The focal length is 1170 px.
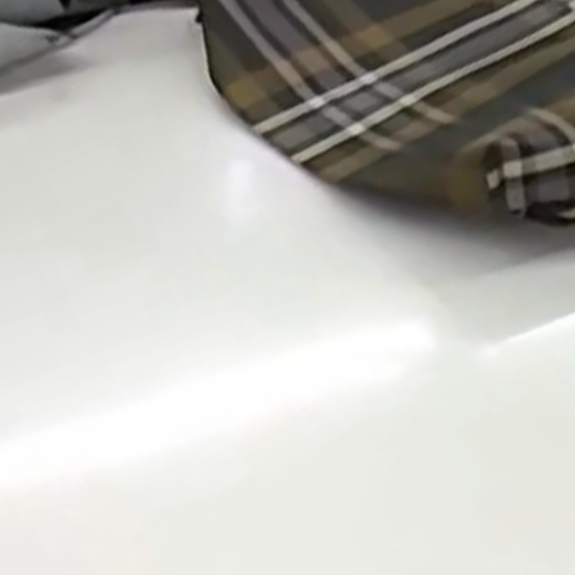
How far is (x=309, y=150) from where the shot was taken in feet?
1.630

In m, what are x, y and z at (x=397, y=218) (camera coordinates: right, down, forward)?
(0.045, -0.028, 0.473)

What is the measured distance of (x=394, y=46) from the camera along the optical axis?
1.782 ft

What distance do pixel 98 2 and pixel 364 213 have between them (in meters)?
0.214

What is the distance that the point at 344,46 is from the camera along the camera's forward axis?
1.771 ft

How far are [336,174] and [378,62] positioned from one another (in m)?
0.082

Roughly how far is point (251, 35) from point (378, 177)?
11.3 centimetres

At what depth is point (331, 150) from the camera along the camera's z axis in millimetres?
493

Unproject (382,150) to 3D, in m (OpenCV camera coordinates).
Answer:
(0.039, -0.056, 0.483)

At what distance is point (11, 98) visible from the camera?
1.788 feet

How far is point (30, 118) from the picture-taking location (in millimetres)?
520

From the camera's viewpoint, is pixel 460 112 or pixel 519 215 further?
pixel 460 112

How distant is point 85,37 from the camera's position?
582mm

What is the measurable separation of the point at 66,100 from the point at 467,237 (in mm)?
196

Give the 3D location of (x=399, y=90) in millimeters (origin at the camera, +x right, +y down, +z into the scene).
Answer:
(49, -86, 520)

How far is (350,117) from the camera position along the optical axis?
0.508 meters

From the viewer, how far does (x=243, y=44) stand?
54.4 cm

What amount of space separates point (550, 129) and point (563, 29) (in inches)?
5.04
